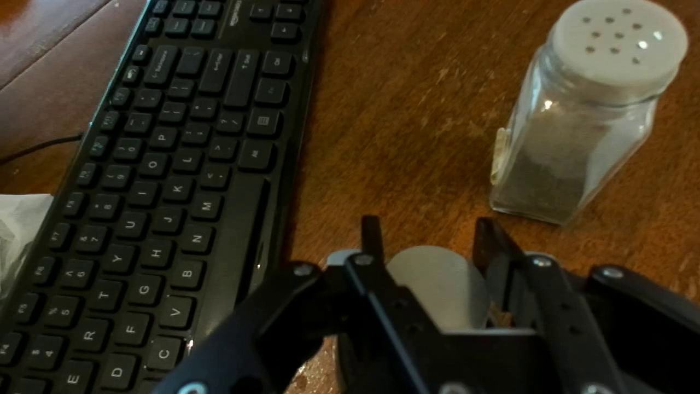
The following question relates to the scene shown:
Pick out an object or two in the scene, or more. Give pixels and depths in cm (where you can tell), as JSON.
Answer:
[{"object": "bottle", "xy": [575, 148], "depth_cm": 15.2}, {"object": "lid", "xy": [426, 273]}, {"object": "glossy brown table", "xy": [394, 137], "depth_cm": 24.9}, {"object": "black keyboard", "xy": [181, 192], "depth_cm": 22.2}]

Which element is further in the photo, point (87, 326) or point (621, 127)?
point (87, 326)

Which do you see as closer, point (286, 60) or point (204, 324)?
point (204, 324)

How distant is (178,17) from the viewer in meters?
0.286

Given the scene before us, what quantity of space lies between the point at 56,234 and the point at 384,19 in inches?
9.83

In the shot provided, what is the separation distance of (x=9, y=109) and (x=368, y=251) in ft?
1.036

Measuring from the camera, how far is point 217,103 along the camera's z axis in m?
0.250

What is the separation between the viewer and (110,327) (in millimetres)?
192

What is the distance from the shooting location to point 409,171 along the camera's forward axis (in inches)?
9.33

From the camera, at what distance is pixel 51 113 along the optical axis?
0.289 meters

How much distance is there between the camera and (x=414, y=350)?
7.9cm

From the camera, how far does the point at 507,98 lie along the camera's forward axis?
25.2cm

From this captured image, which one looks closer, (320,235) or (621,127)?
(621,127)

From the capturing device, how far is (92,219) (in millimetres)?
218

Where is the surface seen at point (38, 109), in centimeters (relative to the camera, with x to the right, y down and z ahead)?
(-22.9, -6.5, 29.2)

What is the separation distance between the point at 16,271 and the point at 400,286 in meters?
0.230

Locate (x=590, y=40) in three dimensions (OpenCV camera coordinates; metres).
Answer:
(0.078, -0.052, 0.132)

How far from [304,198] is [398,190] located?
0.055m
